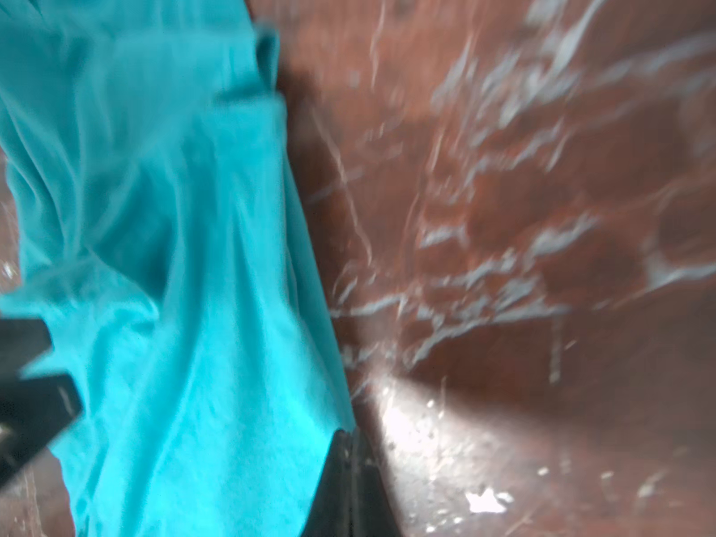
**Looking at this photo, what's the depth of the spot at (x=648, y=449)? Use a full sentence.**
From the lens, the spot at (x=648, y=449) is about 9.5 cm away.

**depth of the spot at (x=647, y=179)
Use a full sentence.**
Judging by eye, the spot at (x=647, y=179) is 8.9 cm from the camera.

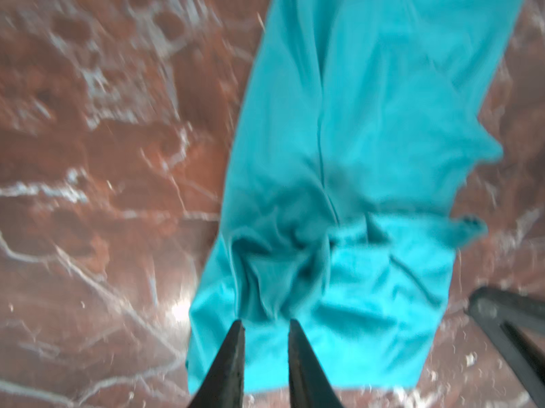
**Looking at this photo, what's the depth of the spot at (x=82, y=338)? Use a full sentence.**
From the lens, the spot at (x=82, y=338) is about 16.5 cm away.

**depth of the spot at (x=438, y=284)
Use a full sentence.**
Judging by eye, the spot at (x=438, y=284) is 21.0 cm from the camera.

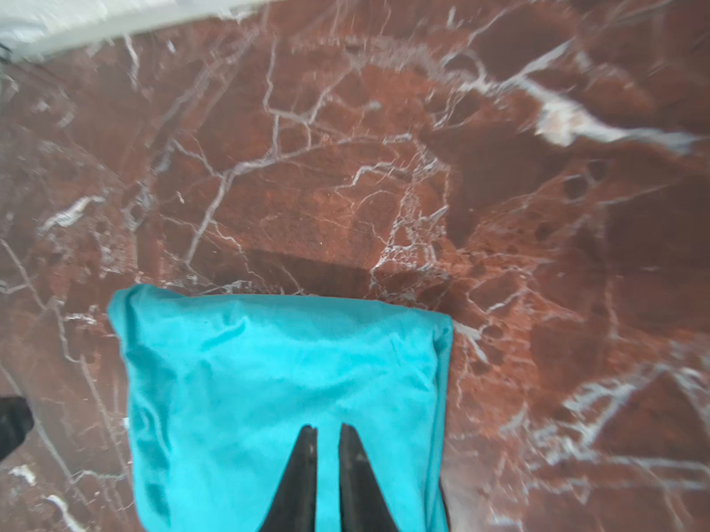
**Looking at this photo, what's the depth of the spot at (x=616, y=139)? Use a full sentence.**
From the lens, the spot at (x=616, y=139) is about 16.6 cm away.

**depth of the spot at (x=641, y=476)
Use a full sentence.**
Judging by eye, the spot at (x=641, y=476) is 15.4 cm from the camera.

